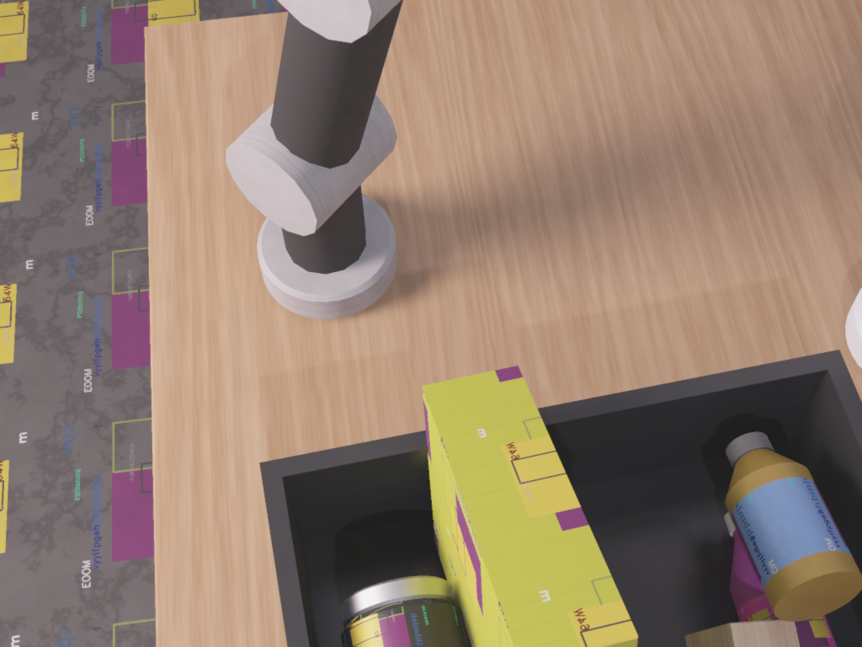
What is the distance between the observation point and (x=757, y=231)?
1078mm

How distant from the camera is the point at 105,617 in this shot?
1838mm

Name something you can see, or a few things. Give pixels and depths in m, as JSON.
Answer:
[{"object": "jar", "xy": [404, 615], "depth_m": 0.802}]

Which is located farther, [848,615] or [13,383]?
[13,383]

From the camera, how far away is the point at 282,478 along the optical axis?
84.3cm

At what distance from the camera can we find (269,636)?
35.85 inches

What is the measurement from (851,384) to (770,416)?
72mm

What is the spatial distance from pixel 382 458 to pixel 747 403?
25.7 centimetres

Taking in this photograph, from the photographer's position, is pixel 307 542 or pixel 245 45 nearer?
pixel 307 542

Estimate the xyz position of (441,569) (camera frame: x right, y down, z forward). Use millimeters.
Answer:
(8, 177, 930)

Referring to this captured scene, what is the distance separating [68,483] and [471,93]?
3.524 ft

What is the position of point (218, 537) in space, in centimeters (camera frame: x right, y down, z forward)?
(-15.6, 15.7, 94.9)

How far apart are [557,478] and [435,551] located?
8.35 inches

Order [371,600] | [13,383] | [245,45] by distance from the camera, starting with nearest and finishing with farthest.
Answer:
[371,600] → [245,45] → [13,383]

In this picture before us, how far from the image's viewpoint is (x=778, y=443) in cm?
97.1

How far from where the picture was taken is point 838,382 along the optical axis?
870mm

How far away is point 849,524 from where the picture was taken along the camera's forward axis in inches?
34.95

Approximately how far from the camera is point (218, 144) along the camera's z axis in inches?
44.70
